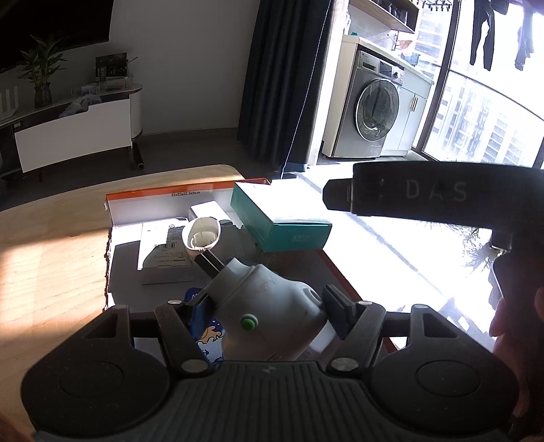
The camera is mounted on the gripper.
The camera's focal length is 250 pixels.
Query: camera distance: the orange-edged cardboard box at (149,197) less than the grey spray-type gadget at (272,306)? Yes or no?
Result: No
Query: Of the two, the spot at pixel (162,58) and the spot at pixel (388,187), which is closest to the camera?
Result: The spot at pixel (388,187)
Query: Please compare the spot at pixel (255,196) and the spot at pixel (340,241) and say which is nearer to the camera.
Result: The spot at pixel (255,196)
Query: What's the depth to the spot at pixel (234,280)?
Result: Roughly 12.7 cm
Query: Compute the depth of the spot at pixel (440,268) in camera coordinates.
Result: Roughly 103.7 cm
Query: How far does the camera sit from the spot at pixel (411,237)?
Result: Roughly 118.2 cm
